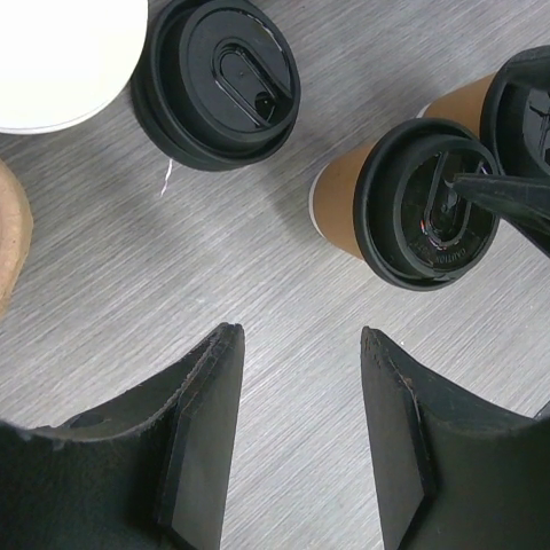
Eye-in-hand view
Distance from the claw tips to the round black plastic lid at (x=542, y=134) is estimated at 0.187 meters.
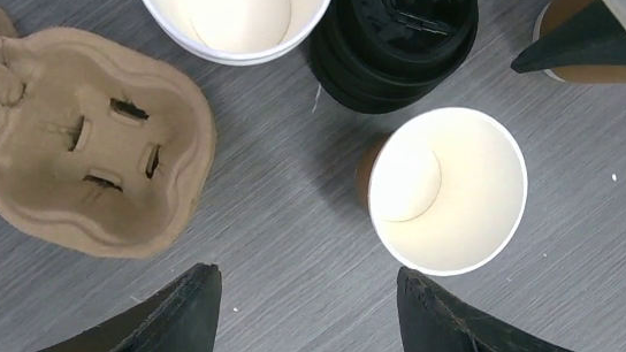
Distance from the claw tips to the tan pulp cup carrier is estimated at 0.179 meters.
